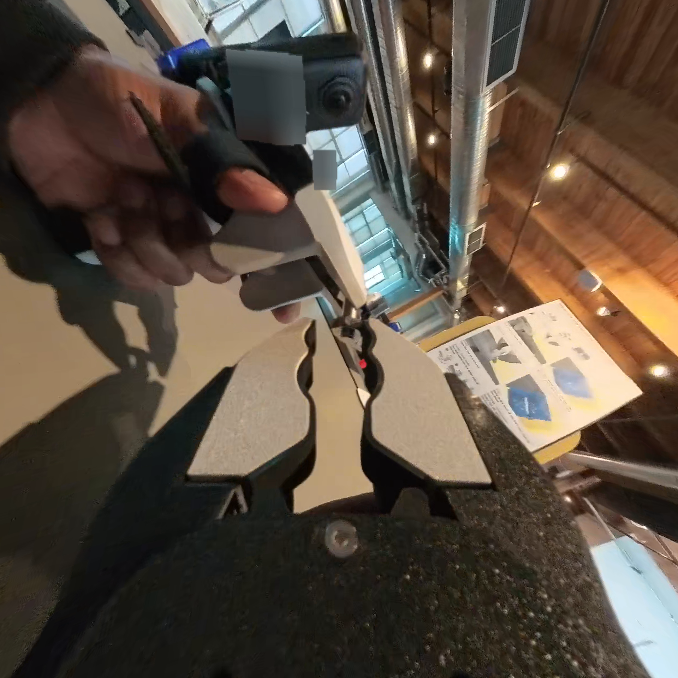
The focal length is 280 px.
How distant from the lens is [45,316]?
0.413 feet

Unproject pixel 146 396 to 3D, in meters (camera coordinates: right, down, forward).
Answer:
(-0.102, 0.030, 0.150)

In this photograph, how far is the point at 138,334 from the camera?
16.7cm

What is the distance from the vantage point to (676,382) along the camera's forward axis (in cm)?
309.0

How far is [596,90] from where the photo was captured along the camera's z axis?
7.625 ft

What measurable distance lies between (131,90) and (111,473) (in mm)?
158

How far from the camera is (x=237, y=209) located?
0.124m

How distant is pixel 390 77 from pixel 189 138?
5.972 meters

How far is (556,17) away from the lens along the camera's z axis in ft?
7.901

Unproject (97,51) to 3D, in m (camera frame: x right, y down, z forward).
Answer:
(-0.106, -0.126, 0.124)

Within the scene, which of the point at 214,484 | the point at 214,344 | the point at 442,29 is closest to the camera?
the point at 214,484

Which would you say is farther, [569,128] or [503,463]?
[569,128]

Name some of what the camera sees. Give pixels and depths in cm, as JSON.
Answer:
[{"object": "printed instruction sheet", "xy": [532, 374], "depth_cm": 65.1}, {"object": "small metal nut", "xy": [346, 332], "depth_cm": 13.1}]

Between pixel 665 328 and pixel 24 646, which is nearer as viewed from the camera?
pixel 24 646

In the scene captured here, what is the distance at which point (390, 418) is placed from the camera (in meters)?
0.075

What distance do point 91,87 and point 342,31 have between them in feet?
22.363

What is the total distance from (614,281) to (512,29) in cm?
246.6

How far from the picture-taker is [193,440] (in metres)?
0.069
